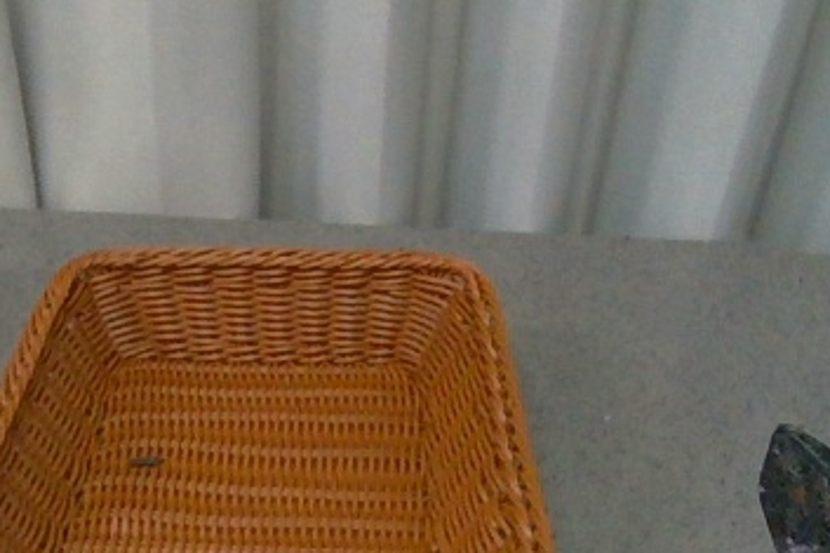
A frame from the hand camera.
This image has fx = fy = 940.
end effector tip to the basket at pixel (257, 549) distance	35 cm
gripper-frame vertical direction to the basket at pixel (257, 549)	down
